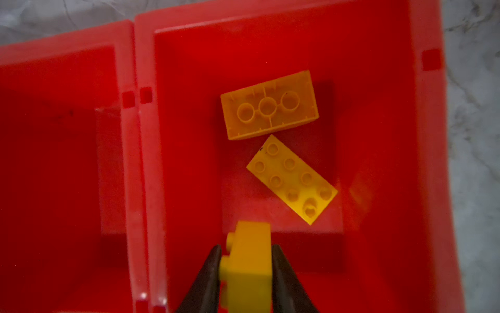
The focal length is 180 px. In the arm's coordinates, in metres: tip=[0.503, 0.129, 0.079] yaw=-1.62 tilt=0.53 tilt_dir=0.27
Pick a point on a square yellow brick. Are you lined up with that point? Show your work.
Square yellow brick: pixel (251, 273)
Where the gripper would land: (244, 255)
Offset right in the image ≈ 0.007 m
Offset up in the image ≈ 0.003 m
Image right, in the arm's axes = (cos(yaw), sin(yaw)) = (cos(-1.62), sin(-1.62)) = (-0.049, -0.999)
Image up, in the arm's axes = (-sin(yaw), cos(yaw)) = (0.999, -0.049)
Move = offset right × image right + offset up × image up = 0.007 × (-0.049, -0.999) + 0.003 × (0.999, -0.049) = (0.003, -0.007) m
Target = tip + move = (0.503, 0.129) + (0.003, -0.007) = (0.506, 0.122) m
Length of the move = √(0.003² + (-0.007)²) = 0.008 m
Lined up (within 0.02 m)? 0.008 < 0.02, so yes
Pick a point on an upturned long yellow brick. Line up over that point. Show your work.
Upturned long yellow brick: pixel (269, 106)
Where the gripper would land: (244, 255)
Offset right in the image ≈ 0.013 m
Offset up in the image ≈ 0.084 m
Image right, in the arm's axes = (cos(yaw), sin(yaw)) = (cos(-1.62), sin(-1.62)) = (-0.049, -0.999)
Image up, in the arm's axes = (-sin(yaw), cos(yaw)) = (0.999, -0.049)
Move = offset right × image right + offset up × image up = 0.013 × (-0.049, -0.999) + 0.084 × (0.999, -0.049) = (0.083, -0.017) m
Target = tip + move = (0.503, 0.129) + (0.083, -0.017) = (0.586, 0.112) m
Length of the move = √(0.083² + (-0.017)²) = 0.085 m
Lined up before moving (within 0.02 m)? 0.085 ≥ 0.02, so no
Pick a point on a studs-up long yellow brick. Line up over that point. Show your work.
Studs-up long yellow brick: pixel (292, 179)
Where the gripper would land: (244, 255)
Offset right in the image ≈ 0.028 m
Offset up in the image ≈ 0.035 m
Image right, in the arm's axes = (cos(yaw), sin(yaw)) = (cos(-1.62), sin(-1.62)) = (-0.049, -0.999)
Image up, in the arm's axes = (-sin(yaw), cos(yaw)) = (0.999, -0.049)
Move = offset right × image right + offset up × image up = 0.028 × (-0.049, -0.999) + 0.035 × (0.999, -0.049) = (0.034, -0.030) m
Target = tip + move = (0.503, 0.129) + (0.034, -0.030) = (0.537, 0.099) m
Length of the move = √(0.034² + (-0.030)²) = 0.045 m
Lined up before moving (within 0.02 m)? 0.045 ≥ 0.02, so no
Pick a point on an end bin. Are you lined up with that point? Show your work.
End bin: pixel (427, 136)
Where the gripper would land: (244, 255)
Offset right in the image ≈ 0.072 m
Offset up in the image ≈ 0.056 m
Image right, in the arm's axes = (cos(yaw), sin(yaw)) = (cos(-1.62), sin(-1.62)) = (-0.049, -0.999)
Image up, in the arm's axes = (-sin(yaw), cos(yaw)) = (0.999, -0.049)
Move = offset right × image right + offset up × image up = 0.072 × (-0.049, -0.999) + 0.056 × (0.999, -0.049) = (0.052, -0.075) m
Target = tip + move = (0.503, 0.129) + (0.052, -0.075) = (0.555, 0.054) m
Length of the move = √(0.052² + (-0.075)²) = 0.091 m
Lined up (within 0.02 m)? 0.091 ≥ 0.02, so no
